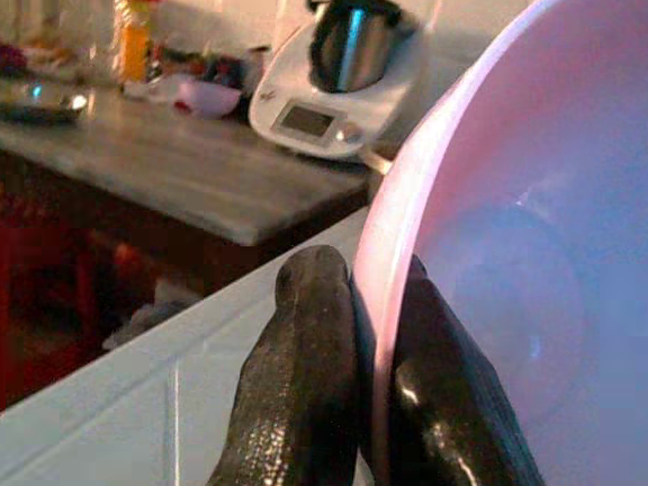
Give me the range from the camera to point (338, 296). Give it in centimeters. 7.2 cm.
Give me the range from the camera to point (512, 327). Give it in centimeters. 13.9 cm.
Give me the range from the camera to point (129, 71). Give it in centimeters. 107.4 cm.
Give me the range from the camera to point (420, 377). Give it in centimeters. 6.1 cm.
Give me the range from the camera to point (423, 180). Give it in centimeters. 6.6 cm.
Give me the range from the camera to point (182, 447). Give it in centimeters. 20.0 cm.
